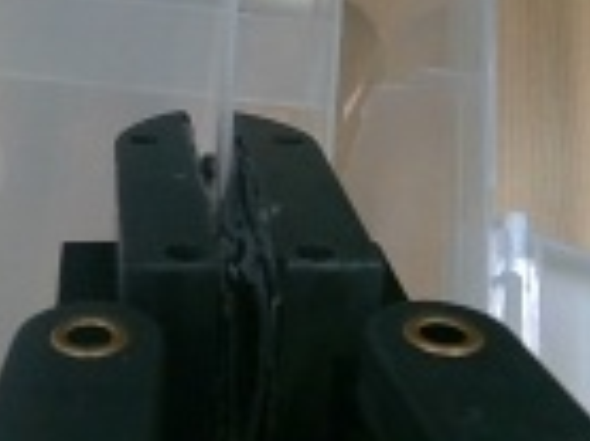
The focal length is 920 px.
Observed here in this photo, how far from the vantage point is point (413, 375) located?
7.3 centimetres

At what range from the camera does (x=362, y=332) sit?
0.084m

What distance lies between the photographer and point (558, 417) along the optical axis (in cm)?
7.0

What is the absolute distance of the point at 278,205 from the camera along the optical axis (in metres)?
0.091

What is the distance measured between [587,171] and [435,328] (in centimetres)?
23.9

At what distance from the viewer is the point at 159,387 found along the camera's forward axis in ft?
0.229

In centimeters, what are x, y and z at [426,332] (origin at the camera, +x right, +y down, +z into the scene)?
(1.1, 0.9, 8.0)

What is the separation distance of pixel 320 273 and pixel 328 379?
0.010 metres

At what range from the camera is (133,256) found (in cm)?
8.3

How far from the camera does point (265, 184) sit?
96mm

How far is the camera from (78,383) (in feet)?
0.225

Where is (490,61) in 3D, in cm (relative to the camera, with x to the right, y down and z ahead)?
(3.8, -3.2, 19.4)
